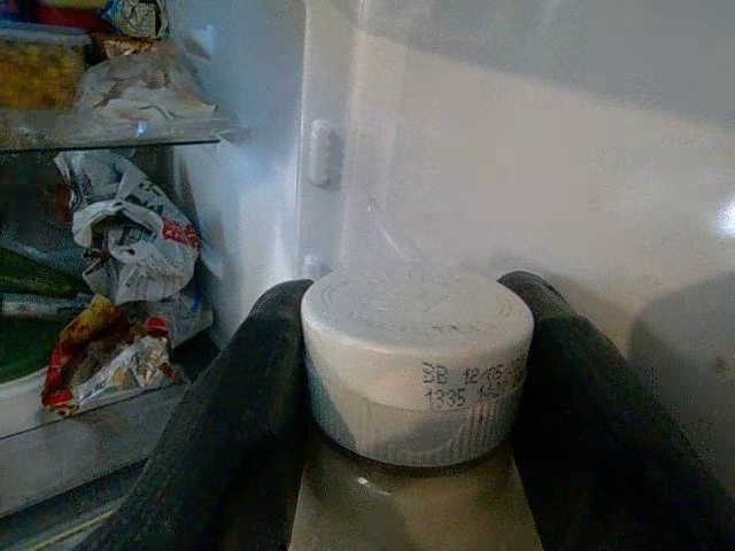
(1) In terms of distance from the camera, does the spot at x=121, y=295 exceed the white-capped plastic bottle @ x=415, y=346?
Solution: yes
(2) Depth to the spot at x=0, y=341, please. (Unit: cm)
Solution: 40.5 centimetres
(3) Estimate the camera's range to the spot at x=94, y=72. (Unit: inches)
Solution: 14.5 inches
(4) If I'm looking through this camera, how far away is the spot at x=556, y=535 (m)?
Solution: 0.063 metres
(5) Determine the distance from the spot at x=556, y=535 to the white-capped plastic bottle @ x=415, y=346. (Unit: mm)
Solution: 33 millimetres
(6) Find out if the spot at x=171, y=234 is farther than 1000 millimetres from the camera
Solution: no
